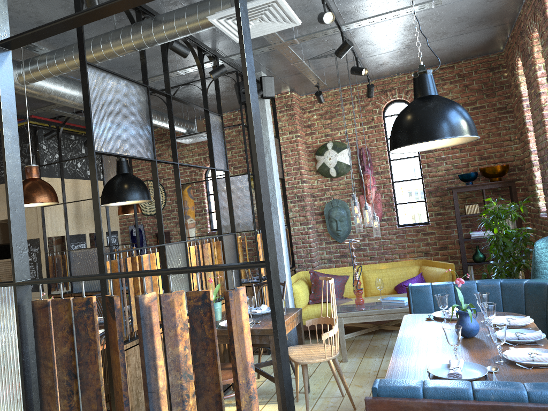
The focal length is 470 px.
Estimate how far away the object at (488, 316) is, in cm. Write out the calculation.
Edges: (487, 302), (487, 327)
Physical size ≈ 15.3 cm
Apparent size = 327 − 302 = 25 px
Distance = focal length × physical size ÷ apparent size = 470 × 15.3 ÷ 25 = 287.6 cm
